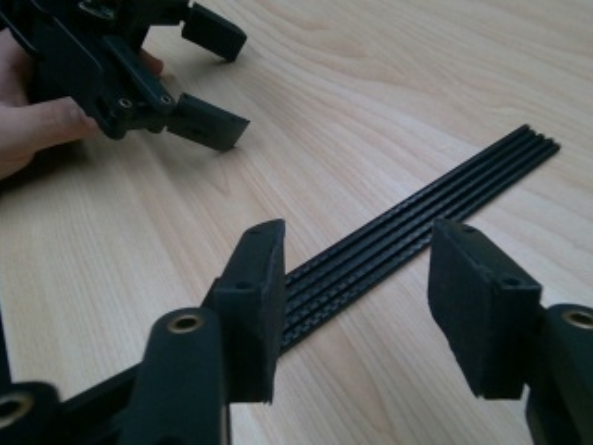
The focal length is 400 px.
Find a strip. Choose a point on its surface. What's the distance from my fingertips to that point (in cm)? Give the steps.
Where the fingertips would meet: at (355, 245), depth ≈ 11.2 cm
Strip: at (349, 267), depth ≈ 17.9 cm
Ahead = object depth - fingertip depth = 17.9 - 11.2 = 6.7 cm
Right of the fingertips ≈ 0.3 cm
Down from the fingertips ≈ 1.4 cm
Distance = √(ahead² + right² + down²) = √(6.7² + 0.3² + 1.4²) = 6.9 cm
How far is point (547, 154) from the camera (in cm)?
20.1
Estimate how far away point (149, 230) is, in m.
0.211
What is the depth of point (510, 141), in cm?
21.0
